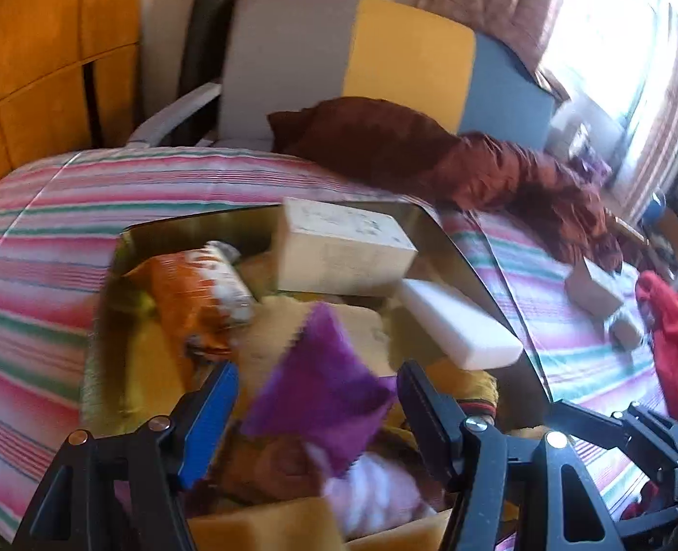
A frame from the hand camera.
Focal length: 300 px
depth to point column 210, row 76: 78.0 cm
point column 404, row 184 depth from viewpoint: 36.3 cm
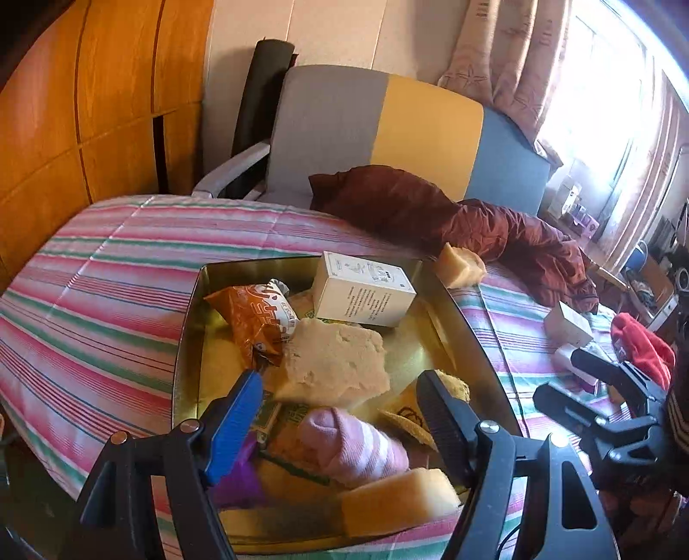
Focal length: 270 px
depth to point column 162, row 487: 14.6 cm
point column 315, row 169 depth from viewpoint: 89.9 cm
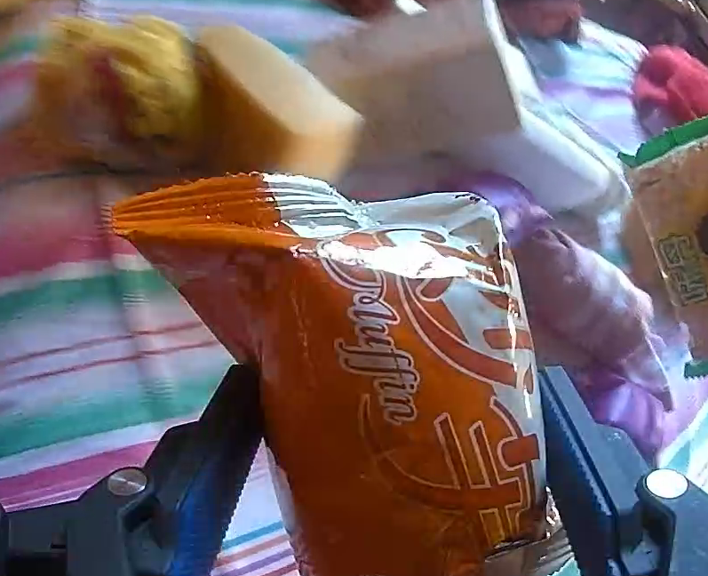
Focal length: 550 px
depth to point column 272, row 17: 30.3 cm
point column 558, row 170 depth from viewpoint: 28.7 cm
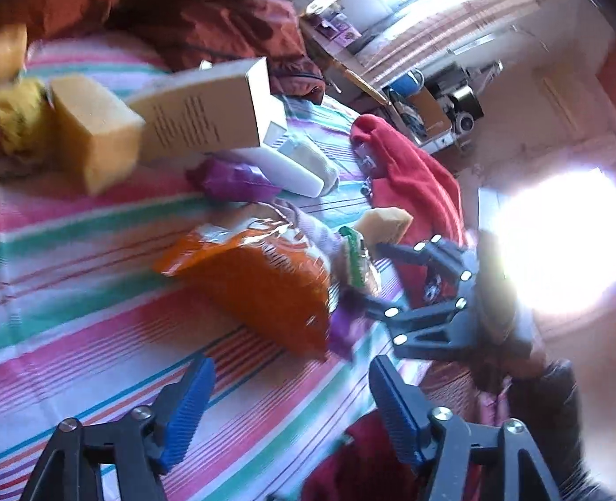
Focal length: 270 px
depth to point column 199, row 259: 13.5 cm
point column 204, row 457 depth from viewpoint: 11.4 cm
